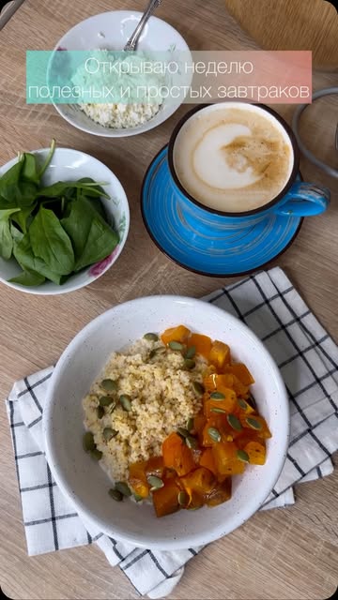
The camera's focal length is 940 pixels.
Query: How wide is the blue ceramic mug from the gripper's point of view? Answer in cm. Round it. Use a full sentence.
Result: Edge to edge, the blue ceramic mug spans 10 centimetres.
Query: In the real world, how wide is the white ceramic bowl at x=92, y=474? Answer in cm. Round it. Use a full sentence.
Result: The true width of the white ceramic bowl at x=92, y=474 is 20 centimetres.
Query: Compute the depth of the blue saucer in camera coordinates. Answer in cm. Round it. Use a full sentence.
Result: Relative to the camera, the blue saucer sits at a depth of 80 centimetres.
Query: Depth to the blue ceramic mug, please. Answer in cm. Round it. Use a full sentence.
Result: The range from the camera to the blue ceramic mug is 74 centimetres.
